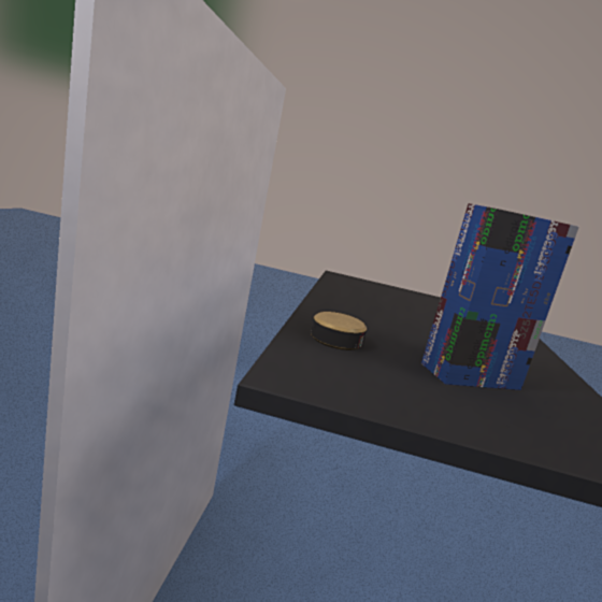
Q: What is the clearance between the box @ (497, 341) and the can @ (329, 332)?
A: 0.094 meters
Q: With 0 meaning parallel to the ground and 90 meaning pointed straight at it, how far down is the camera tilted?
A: 15°
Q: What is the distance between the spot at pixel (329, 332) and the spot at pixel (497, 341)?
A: 0.239 meters
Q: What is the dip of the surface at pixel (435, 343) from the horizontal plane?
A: 90°
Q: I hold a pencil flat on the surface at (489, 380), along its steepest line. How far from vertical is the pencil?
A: 0°
